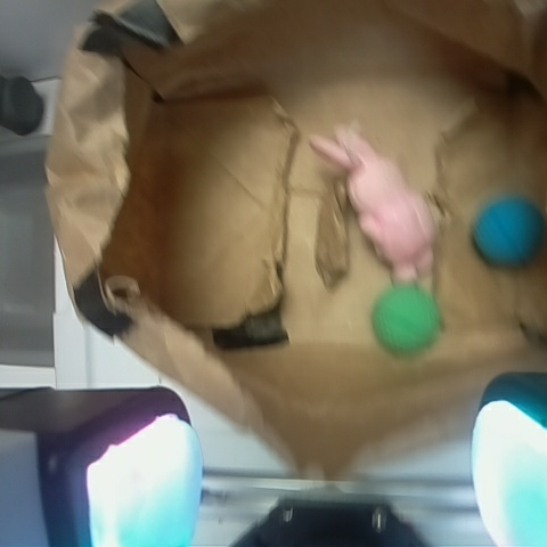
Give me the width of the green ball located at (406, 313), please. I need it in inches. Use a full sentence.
The width across the green ball located at (406, 313) works out to 1.5in.
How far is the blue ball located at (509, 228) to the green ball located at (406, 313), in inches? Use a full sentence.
Between the blue ball located at (509, 228) and the green ball located at (406, 313), the distance is 3.0in.
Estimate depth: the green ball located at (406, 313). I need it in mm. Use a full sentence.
From the lens, the green ball located at (406, 313) is about 211mm away.
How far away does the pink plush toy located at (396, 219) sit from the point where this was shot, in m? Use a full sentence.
The distance from the camera to the pink plush toy located at (396, 219) is 0.212m.
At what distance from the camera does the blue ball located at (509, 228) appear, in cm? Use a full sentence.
Measured from the camera, the blue ball located at (509, 228) is 20.7cm away.
